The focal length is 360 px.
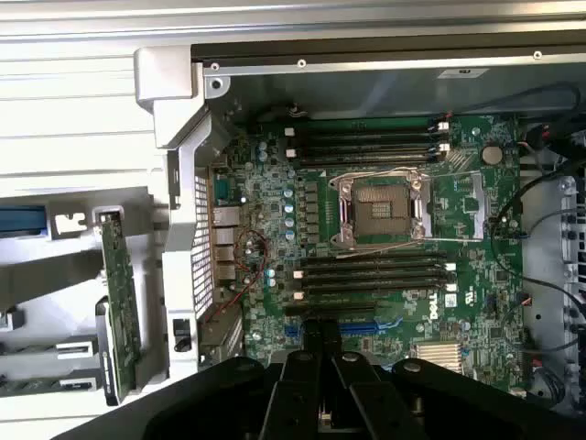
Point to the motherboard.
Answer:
[275,211]

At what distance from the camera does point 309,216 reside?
1.154 feet

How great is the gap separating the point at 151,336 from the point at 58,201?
0.537 feet

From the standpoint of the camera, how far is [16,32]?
370 mm

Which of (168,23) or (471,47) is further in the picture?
(168,23)

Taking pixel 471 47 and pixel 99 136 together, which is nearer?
pixel 471 47

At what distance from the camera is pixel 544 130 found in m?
0.335

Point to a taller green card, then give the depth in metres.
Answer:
[118,303], 0.311 metres

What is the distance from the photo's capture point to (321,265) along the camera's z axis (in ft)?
1.170

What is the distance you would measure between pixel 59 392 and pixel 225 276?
20.6 centimetres

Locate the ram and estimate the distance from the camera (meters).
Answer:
(32, 350), 0.364 meters

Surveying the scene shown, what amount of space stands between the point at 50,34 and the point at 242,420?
1.440ft

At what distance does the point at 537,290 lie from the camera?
361mm

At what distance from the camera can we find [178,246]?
21.0 cm

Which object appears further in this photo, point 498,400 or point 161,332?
point 161,332

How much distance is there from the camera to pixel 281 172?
14.01 inches

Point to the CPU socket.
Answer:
[381,209]

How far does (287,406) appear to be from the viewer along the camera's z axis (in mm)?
79

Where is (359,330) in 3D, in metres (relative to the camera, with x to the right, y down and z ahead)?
(0.066, 0.104, 0.353)

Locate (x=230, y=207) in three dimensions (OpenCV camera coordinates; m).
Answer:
(-0.056, -0.015, 0.328)

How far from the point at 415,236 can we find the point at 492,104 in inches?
5.38
